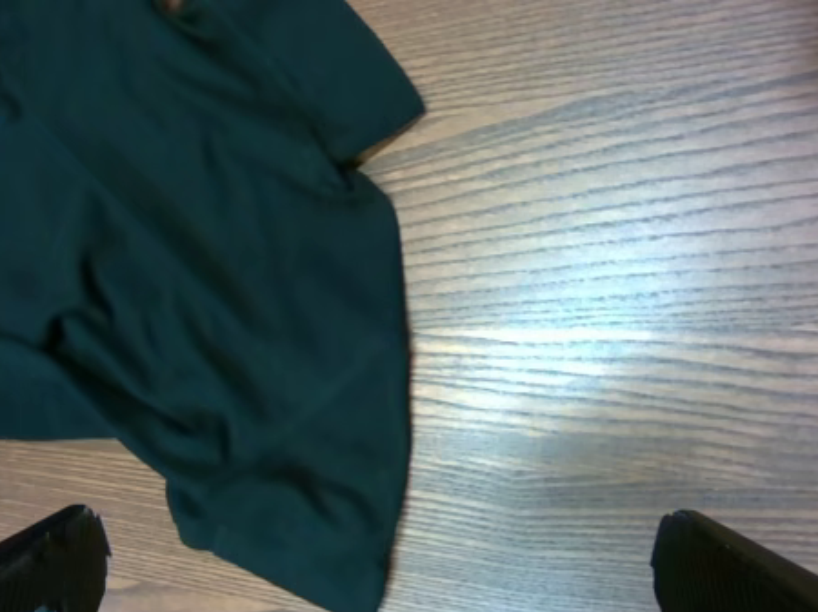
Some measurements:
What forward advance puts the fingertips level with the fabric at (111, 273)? 11.6 in
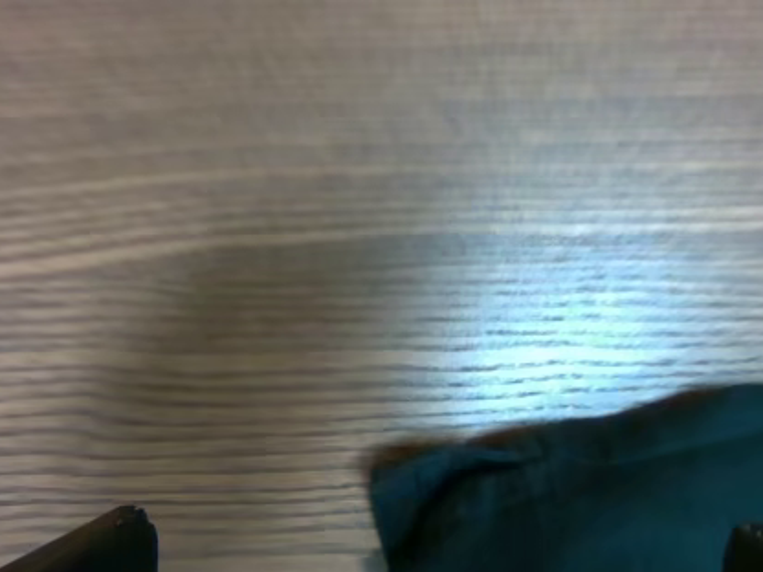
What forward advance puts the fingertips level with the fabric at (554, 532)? 2.2 in
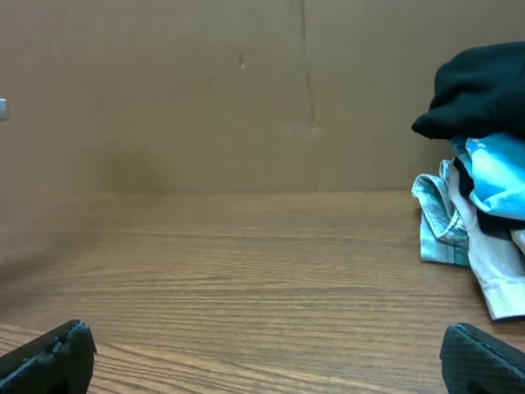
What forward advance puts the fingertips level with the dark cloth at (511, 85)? 9.5 in
